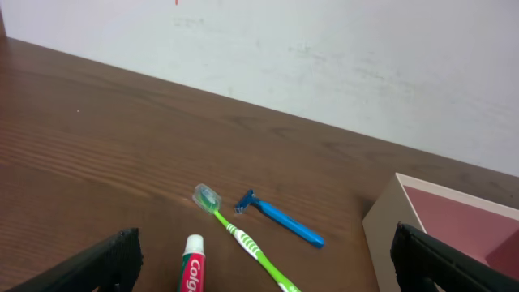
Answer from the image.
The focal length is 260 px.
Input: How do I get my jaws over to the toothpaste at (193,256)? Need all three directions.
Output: The fingertips need to go 6.2 centimeters to the left, 12.3 centimeters down and 10.0 centimeters forward.
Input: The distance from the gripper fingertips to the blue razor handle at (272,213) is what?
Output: That's about 23.6 centimeters.
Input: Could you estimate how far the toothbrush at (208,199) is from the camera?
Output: 31.4 centimeters from the camera.
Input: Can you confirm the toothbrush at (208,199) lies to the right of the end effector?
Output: no
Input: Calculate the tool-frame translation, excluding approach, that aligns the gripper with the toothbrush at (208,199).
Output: The sideways and vertical offset from the gripper's axis to the toothbrush at (208,199) is 6.4 centimeters to the left and 12.3 centimeters down.
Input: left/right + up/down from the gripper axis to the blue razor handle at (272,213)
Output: In the gripper's own frame, pointing the fingers straight at the blue razor handle at (272,213) calls for a shift of 1.4 centimeters to the right and 14.5 centimeters down.
